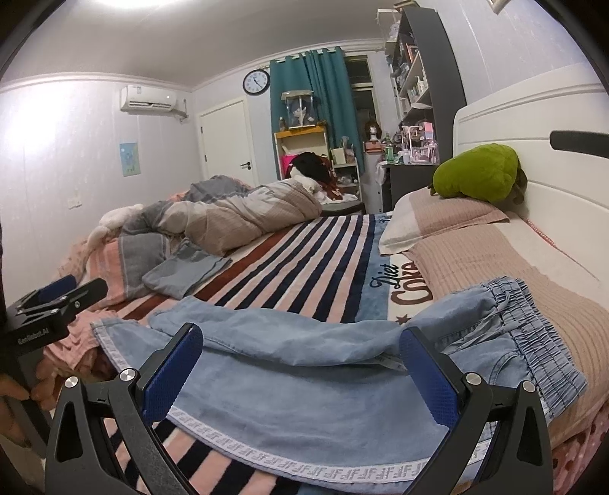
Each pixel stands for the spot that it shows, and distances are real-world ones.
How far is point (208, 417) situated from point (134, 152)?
3121 millimetres

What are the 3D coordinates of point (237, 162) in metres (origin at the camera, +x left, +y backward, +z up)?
(0.916, -3.259, 1.458)

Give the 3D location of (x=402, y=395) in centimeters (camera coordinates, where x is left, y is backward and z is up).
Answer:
(-13.9, -25.1, -18.1)

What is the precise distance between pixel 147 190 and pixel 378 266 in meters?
2.95

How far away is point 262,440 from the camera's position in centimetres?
23.1

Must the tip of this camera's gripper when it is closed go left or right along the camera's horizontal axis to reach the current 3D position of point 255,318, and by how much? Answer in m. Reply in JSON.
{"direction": "left", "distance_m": 0.090}

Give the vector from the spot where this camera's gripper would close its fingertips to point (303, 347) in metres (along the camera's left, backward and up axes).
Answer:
(-0.007, -0.219, -0.102)

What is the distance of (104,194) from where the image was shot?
72.71 inches

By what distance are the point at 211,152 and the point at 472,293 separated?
388.5 centimetres

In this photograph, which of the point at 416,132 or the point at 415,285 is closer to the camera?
the point at 415,285

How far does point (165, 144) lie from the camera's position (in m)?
2.64

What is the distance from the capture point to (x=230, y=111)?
2949 mm

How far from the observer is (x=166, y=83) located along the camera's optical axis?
2.37m

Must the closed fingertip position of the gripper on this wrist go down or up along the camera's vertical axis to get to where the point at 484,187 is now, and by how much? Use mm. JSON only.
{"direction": "up", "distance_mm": 257}

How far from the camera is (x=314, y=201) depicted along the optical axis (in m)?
1.27

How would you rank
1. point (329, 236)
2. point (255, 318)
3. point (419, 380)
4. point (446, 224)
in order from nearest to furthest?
point (419, 380)
point (255, 318)
point (446, 224)
point (329, 236)

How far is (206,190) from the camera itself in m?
1.03

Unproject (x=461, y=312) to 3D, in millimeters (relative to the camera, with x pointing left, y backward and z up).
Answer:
(-224, -258, -73)

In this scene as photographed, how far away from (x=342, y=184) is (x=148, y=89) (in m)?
2.90

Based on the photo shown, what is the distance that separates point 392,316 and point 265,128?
324.1 centimetres

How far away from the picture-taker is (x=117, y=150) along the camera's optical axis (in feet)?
6.31

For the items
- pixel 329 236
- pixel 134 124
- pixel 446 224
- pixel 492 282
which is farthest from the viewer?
pixel 134 124

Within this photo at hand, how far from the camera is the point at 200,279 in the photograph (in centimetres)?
72.1

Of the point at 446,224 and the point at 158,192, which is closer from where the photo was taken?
the point at 446,224

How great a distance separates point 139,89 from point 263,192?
265.5 centimetres

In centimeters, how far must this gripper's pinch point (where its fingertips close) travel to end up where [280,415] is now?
23.3

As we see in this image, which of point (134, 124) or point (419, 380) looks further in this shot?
point (134, 124)
